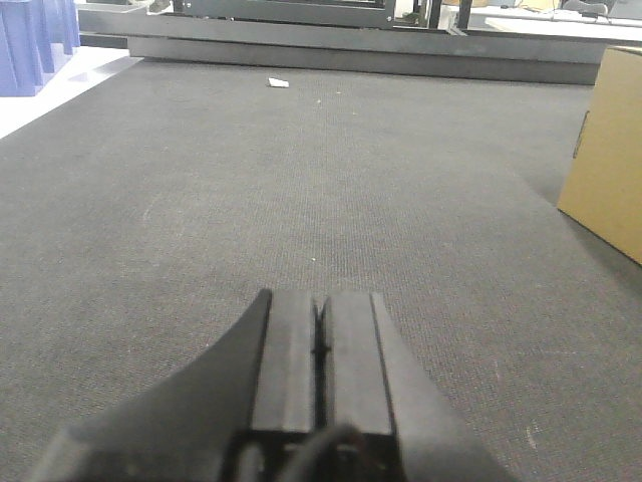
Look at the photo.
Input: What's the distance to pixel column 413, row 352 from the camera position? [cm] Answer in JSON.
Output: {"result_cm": 34.6}
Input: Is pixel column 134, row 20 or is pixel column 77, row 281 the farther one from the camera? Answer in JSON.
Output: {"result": "pixel column 134, row 20"}
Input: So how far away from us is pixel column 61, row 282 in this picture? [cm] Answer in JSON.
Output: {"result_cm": 33.3}
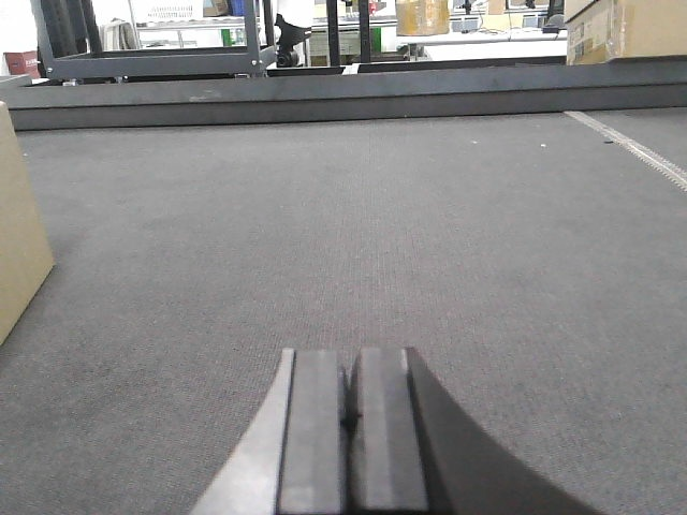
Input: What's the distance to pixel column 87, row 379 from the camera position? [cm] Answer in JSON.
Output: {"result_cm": 33.4}
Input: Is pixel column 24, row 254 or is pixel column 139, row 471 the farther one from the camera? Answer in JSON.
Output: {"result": "pixel column 24, row 254"}
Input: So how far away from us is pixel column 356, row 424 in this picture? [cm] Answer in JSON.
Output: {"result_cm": 9.4}
